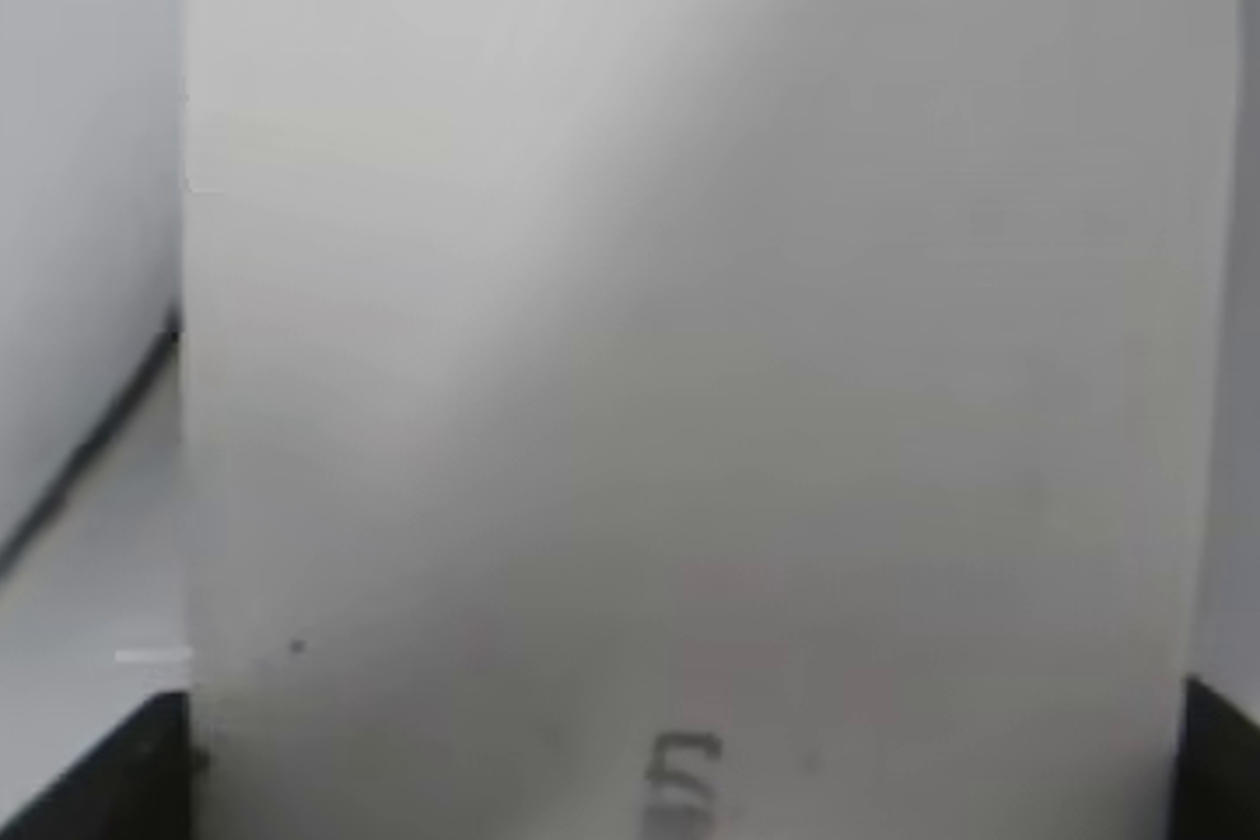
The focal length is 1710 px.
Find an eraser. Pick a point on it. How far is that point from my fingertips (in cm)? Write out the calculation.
Where the fingertips would meet: at (666, 796), depth ≈ 12.1 cm
Eraser: at (694, 467), depth ≈ 10.1 cm
Ahead = object depth − fingertip depth = 10.1 − 12.1 = -2.0 cm
Right of the fingertips ≈ 0.2 cm
Down from the fingertips ≈ -2.4 cm
Distance = √(ahead² + right² + down²) = √((-2.0)² + 0.2² + (-2.4)²) = 3.1 cm
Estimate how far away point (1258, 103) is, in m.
0.13
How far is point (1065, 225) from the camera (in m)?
0.10
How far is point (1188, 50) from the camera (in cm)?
9.8
